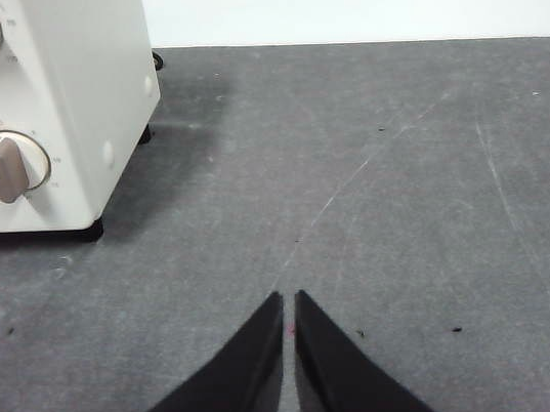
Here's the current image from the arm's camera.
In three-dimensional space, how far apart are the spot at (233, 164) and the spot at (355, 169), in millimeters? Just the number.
107

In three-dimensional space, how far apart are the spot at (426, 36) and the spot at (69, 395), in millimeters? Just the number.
641

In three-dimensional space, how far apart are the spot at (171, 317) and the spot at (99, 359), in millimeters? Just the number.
42

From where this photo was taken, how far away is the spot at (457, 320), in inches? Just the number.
10.2

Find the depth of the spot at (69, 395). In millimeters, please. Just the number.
233

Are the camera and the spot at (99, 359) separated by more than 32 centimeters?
No

